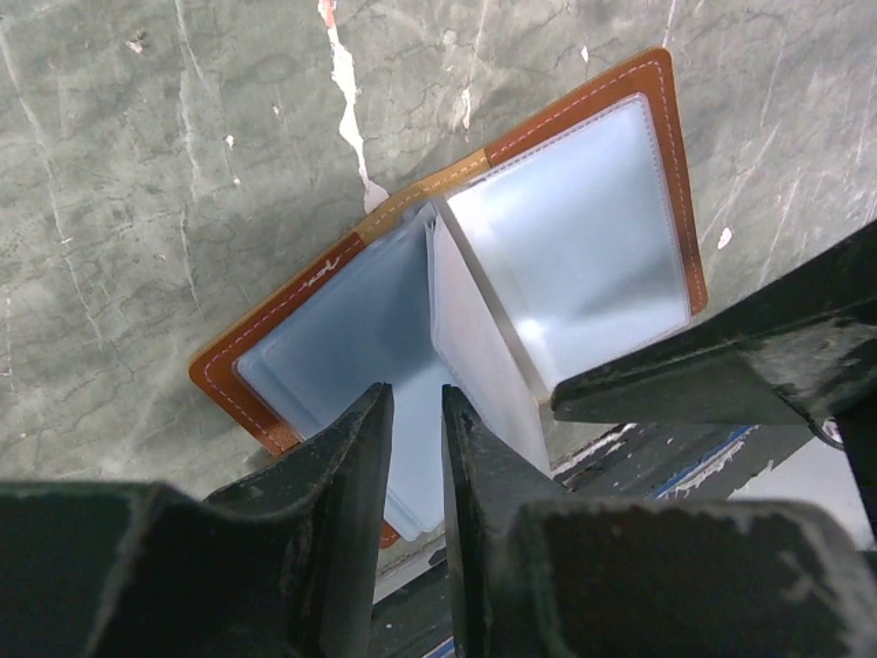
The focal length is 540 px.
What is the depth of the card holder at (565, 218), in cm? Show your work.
Physical size ~ 15.4 cm
Opposite edges: (246, 428), (686, 174)
Size in pixels = sqrt((686 - 246)**2 + (428 - 174)**2) = 508 px
Depth = focal length * physical size / size in pixels = 540 * 15.4 / 508 = 16.4 cm
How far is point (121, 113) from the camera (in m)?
0.113
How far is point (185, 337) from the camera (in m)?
0.136
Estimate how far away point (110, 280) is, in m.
0.123
